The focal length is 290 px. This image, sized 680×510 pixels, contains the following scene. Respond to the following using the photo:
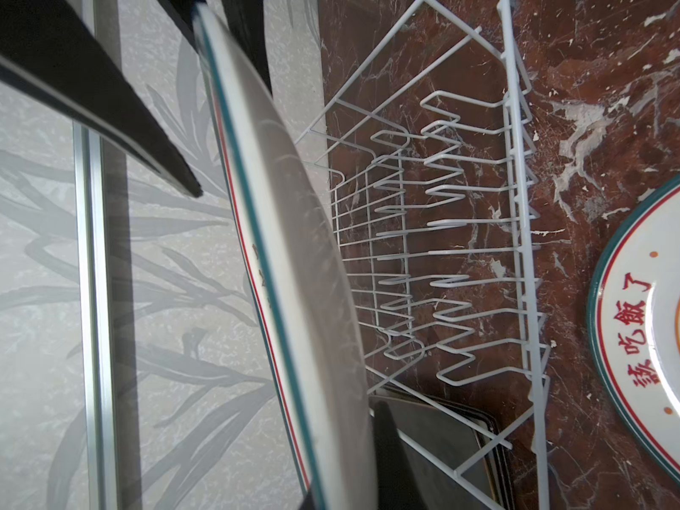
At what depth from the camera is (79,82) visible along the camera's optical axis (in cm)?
7.6

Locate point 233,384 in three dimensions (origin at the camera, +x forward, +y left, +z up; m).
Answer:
(0.554, 0.195, -0.225)

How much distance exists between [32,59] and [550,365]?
1.096 ft

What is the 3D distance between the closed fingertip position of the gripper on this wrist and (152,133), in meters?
0.11

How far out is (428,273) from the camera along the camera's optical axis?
36.7 cm

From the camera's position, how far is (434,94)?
12.59 inches

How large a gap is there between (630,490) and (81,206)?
67.6cm

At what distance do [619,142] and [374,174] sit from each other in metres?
0.32

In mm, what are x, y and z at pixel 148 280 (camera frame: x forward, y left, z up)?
(508, 315, -40)

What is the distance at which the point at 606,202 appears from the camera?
0.20 metres

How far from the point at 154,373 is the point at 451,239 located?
0.51 meters

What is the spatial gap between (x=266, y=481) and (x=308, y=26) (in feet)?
2.96

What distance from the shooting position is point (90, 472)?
0.43 meters

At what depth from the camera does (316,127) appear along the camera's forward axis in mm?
658

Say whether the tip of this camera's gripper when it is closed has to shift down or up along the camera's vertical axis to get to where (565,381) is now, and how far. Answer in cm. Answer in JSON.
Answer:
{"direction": "down", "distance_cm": 5.1}

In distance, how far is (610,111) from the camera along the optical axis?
194 mm

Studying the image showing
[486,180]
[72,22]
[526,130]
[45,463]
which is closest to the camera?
[72,22]

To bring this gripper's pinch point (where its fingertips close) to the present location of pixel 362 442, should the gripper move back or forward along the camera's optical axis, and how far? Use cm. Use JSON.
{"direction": "back", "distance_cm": 3.6}

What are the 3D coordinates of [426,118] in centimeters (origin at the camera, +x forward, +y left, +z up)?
(35.6, -11.2, 16.2)

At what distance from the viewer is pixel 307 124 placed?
0.65 m

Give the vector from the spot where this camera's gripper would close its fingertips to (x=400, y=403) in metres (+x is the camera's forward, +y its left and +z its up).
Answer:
(0.270, -0.072, -0.128)

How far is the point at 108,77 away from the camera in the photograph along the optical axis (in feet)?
0.27

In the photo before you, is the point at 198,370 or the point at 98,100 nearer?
the point at 98,100

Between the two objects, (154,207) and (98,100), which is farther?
(154,207)

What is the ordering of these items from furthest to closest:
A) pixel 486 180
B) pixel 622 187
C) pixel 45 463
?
pixel 45 463 > pixel 486 180 > pixel 622 187

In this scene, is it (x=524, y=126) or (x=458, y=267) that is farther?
(x=458, y=267)

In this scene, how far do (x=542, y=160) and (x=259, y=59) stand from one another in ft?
0.80
